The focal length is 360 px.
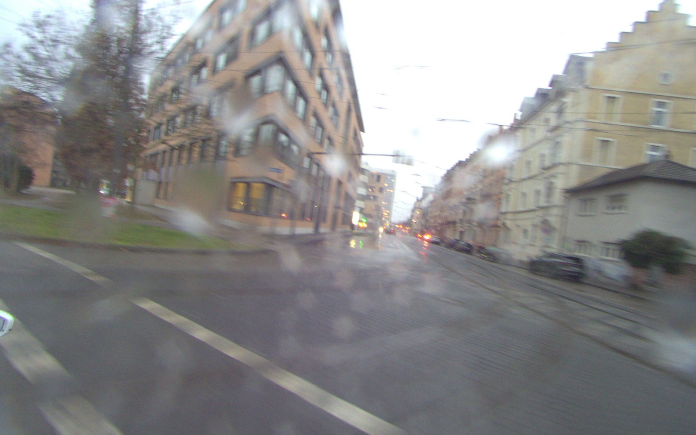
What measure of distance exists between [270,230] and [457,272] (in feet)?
38.8

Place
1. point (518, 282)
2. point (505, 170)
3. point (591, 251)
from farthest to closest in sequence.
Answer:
point (505, 170)
point (591, 251)
point (518, 282)

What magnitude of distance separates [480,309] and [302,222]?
23.6m

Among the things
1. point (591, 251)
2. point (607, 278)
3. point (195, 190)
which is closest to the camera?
point (607, 278)

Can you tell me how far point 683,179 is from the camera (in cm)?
2078

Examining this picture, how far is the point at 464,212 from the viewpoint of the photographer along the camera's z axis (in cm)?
6922

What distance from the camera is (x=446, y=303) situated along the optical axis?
8.32 m

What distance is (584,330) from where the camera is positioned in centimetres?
767

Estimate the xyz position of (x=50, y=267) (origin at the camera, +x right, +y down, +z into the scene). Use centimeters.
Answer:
(-538, 69, 644)

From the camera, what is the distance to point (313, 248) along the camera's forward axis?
63.7 feet

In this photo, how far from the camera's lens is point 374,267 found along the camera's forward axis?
13667mm

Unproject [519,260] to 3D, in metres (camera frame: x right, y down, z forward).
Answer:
(18.35, 3.47, 38.56)

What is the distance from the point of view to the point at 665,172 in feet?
70.7

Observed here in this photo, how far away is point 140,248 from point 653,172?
27.0 metres

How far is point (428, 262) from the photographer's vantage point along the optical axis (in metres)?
19.8

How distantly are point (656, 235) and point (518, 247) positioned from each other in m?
19.7

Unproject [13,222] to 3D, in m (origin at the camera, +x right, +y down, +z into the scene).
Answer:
(-11.05, -0.16, 11.77)

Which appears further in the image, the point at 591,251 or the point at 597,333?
the point at 591,251

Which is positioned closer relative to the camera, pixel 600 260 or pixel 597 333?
pixel 597 333

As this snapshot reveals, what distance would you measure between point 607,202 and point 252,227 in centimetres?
2380

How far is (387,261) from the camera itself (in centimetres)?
1708

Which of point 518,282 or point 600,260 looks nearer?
point 518,282

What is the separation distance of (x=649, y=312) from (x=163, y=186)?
4200 cm
